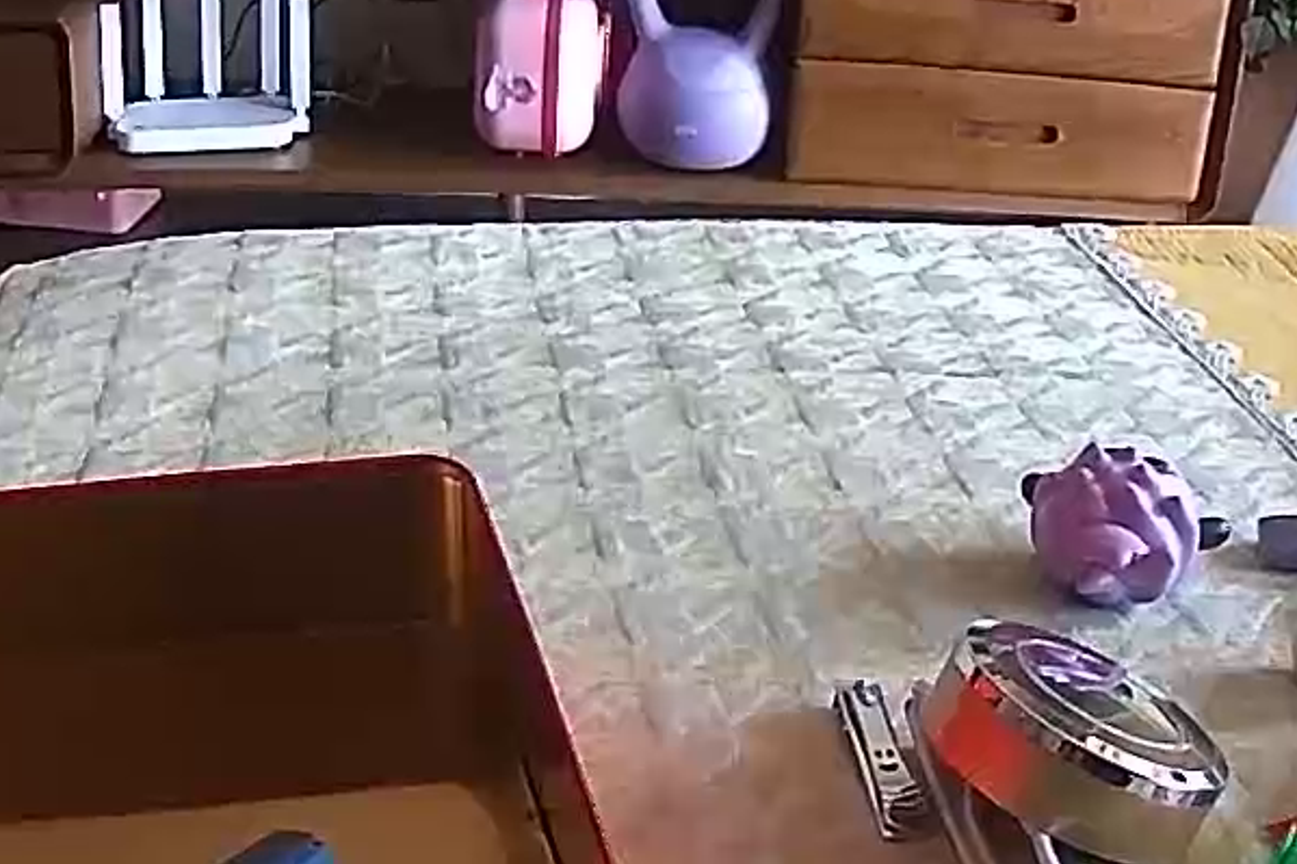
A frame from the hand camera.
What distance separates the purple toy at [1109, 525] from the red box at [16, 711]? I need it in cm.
31.5
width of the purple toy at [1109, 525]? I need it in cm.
5.0
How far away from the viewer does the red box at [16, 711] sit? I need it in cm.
38.3
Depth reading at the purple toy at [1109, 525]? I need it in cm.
48.0
